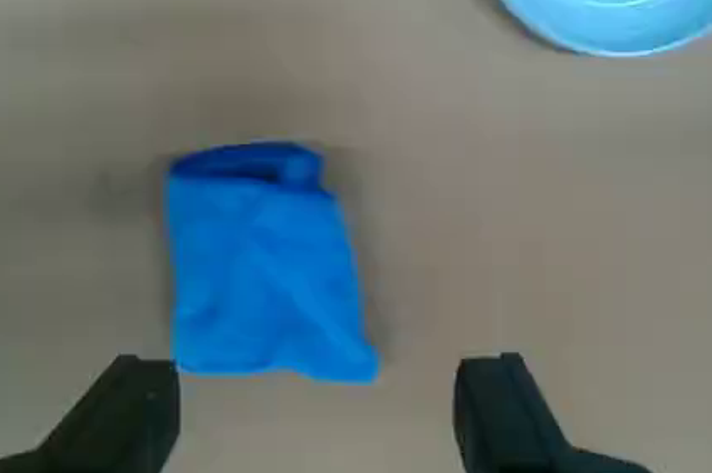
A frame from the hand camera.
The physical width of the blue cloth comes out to 11.7 centimeters.
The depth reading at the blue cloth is 41.5 centimeters.
